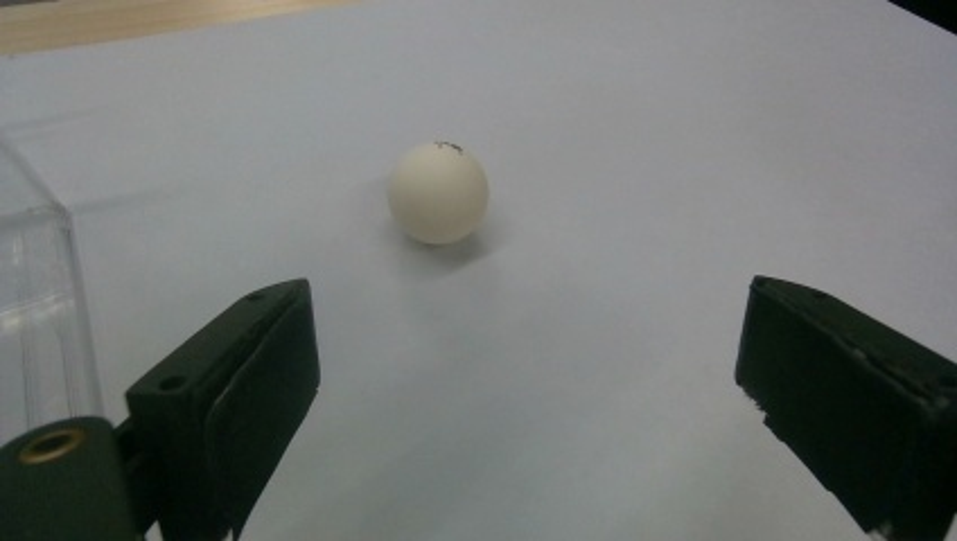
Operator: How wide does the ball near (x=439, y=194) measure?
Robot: 1.5 in.
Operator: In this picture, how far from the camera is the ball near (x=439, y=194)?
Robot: 6.9 in.
